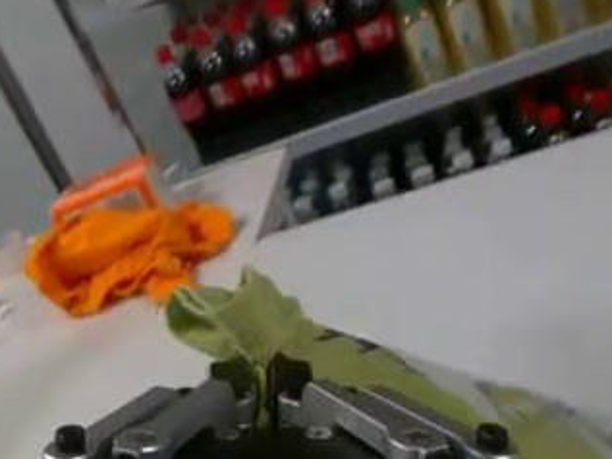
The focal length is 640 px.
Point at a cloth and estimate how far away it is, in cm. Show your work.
Pixel: (114, 253)
Edge pixels: (27, 273), (232, 237)
Size in the image = √((232 − 27)² + (273 − 237)²) = 208 px
Physical size ≈ 24.0 cm
Distance from the camera = focal length × physical size / size in the image = 640 × 24.0 / 208 = 73.8 cm
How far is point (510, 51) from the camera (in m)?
1.03
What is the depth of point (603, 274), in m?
0.42
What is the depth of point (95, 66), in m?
1.08
